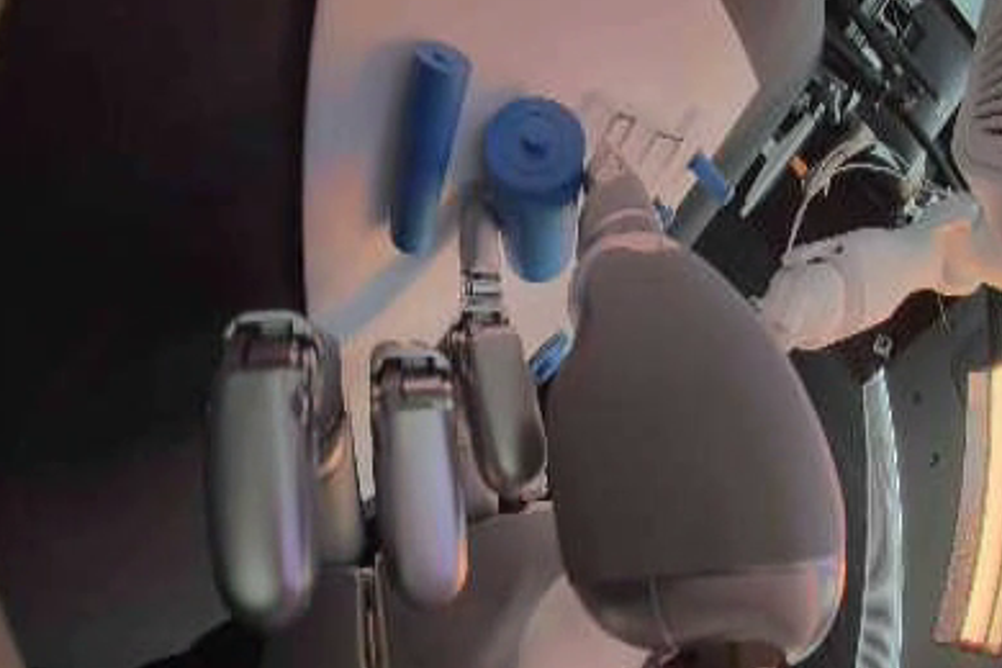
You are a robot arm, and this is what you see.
How far does the longer blue peg lie from the point of view of this shot? Use cm.
8.0 cm

From the image, estimate how long the longer blue peg really is. Use cm.
5.0 cm

What depth would a depth sensor at the camera report for the cylinder? Use cm.
11.2 cm

